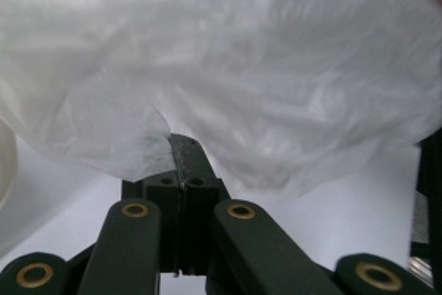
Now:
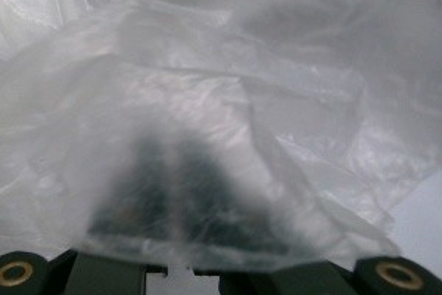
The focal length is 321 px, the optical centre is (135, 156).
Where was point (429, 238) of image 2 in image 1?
[320, 214]
